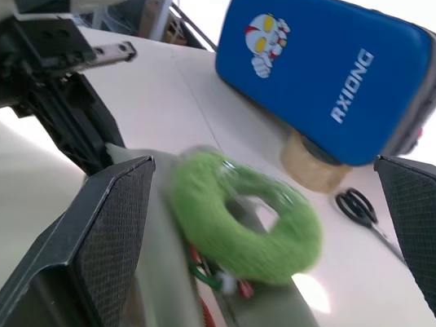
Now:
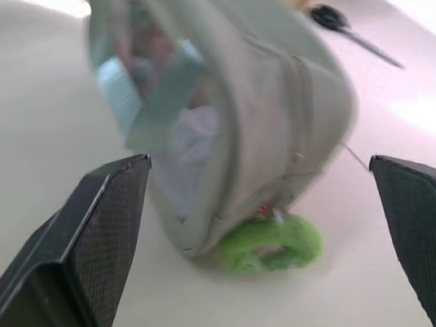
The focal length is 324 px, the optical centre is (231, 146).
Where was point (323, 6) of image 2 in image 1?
[349, 191]
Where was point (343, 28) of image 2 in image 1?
[372, 224]
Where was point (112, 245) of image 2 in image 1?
on the gripper
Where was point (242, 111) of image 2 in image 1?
out of view
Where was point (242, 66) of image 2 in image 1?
out of view
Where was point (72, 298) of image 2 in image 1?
on the gripper
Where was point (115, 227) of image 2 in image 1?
on the gripper
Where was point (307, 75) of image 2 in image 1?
out of view
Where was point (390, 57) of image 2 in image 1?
hidden
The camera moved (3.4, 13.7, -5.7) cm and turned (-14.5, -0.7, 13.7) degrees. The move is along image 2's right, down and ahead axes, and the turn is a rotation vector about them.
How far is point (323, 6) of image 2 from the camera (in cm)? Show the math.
Match in image 1: (349, 191)
Lens distortion: small
Without the rotation = (349, 191) rotated by (14.5, 0.7, -13.7) degrees = (352, 79)
Shift in y = 79 - 6 = 73 px
Pixels from centre = 79 - 146 = -67 px
Depth = (focal length * move down - pixels from centre * move ahead) / shift = (324 * 13.7 - (-67) * (-5.7)) / 73 = (4438.8 - 381.9) / 73 = 4056.9 / 73 = 55.6 cm
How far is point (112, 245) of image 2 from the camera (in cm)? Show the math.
Match in image 1: it moves with the camera, so can't triangulate
Estimated depth ~ 7.0 cm
